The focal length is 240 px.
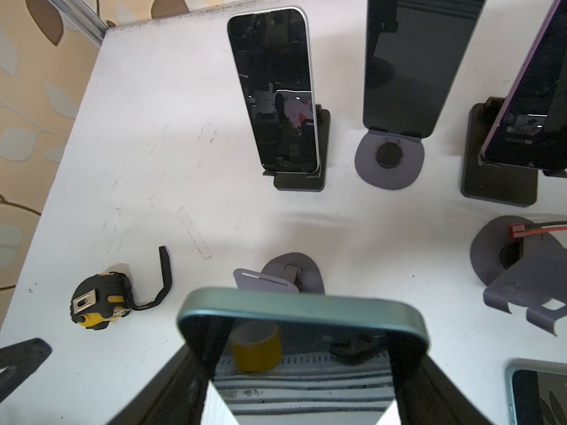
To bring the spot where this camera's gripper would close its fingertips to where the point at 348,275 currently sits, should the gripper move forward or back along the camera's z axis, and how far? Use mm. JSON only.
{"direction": "forward", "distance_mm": 183}

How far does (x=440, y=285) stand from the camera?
248 millimetres

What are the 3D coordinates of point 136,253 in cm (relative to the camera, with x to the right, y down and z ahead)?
(-21.6, 5.6, 37.6)

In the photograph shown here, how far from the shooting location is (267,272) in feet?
1.01

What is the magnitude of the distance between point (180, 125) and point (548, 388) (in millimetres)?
546

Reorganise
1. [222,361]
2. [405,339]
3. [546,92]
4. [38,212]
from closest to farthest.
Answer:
[405,339] < [222,361] < [546,92] < [38,212]

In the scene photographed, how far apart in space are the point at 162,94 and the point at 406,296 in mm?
497

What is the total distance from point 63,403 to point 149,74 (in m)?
0.50

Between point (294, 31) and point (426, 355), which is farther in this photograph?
point (294, 31)

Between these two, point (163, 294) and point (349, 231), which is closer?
point (349, 231)

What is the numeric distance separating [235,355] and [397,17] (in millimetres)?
207

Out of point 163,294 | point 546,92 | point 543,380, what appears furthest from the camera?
point 163,294

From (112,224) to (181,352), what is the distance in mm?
405

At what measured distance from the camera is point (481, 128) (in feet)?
0.87

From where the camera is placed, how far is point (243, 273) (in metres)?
0.20

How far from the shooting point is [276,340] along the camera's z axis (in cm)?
6.9

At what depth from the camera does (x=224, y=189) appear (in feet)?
1.18

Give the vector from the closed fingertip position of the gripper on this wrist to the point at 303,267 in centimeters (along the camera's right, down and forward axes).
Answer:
(2.0, 1.5, 20.1)

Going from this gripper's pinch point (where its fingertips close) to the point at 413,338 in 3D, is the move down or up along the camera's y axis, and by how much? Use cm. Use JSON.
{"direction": "up", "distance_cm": 1.8}

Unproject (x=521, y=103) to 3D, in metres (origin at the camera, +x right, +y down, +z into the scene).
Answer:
(0.196, -0.084, 0.179)

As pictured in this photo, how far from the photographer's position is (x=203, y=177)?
374mm

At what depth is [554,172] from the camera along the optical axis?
7.77 inches

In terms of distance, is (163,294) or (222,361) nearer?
(222,361)

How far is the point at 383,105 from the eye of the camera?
0.730ft

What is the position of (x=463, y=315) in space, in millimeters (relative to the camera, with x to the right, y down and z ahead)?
(187, 100, 236)

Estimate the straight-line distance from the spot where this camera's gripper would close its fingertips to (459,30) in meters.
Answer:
0.20

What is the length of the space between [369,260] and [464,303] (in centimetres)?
10.1
